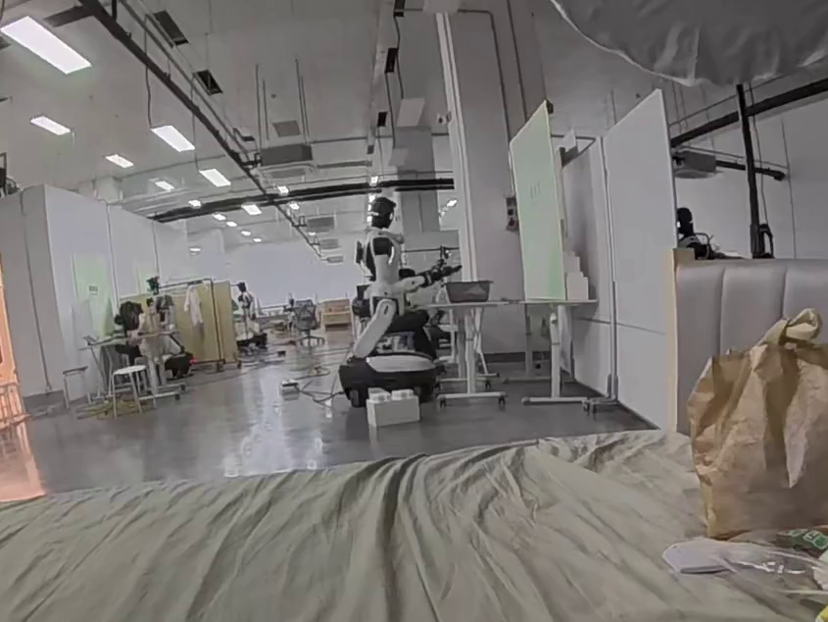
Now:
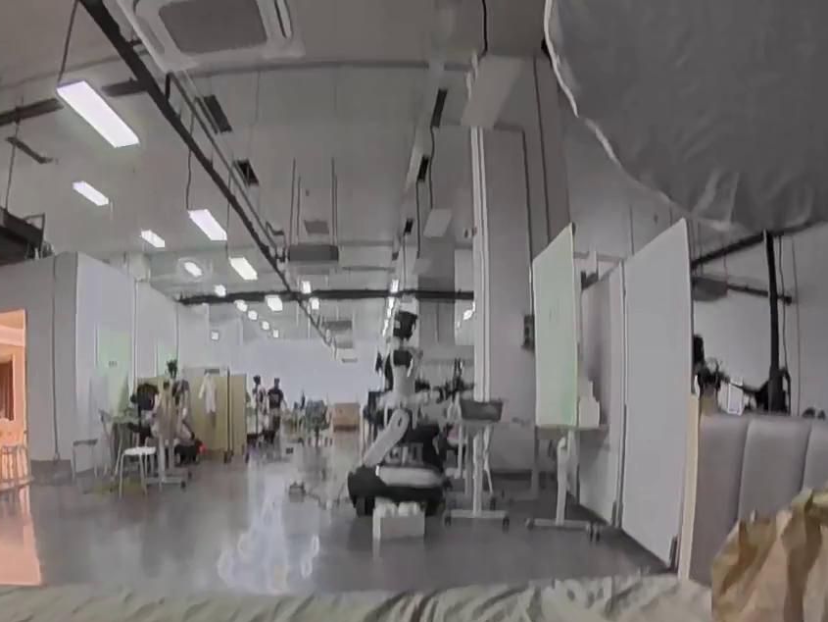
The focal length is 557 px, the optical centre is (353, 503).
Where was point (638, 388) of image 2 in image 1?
[624, 264]
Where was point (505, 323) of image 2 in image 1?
[487, 206]
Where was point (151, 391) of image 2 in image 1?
[135, 310]
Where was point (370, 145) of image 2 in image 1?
[333, 40]
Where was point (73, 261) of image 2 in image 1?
[40, 194]
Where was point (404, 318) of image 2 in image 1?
[382, 205]
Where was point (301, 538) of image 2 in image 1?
[301, 435]
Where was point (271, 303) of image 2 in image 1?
[249, 210]
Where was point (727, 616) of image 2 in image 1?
[707, 455]
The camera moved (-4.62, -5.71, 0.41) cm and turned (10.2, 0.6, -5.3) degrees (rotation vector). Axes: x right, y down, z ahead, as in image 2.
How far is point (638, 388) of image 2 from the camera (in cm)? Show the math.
In image 1: (624, 264)
Lens distortion: too large to triangulate
Depth ≈ 298.7 cm
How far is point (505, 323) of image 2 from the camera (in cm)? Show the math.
In image 1: (487, 206)
Lens distortion: too large to triangulate
Depth ≈ 563.0 cm
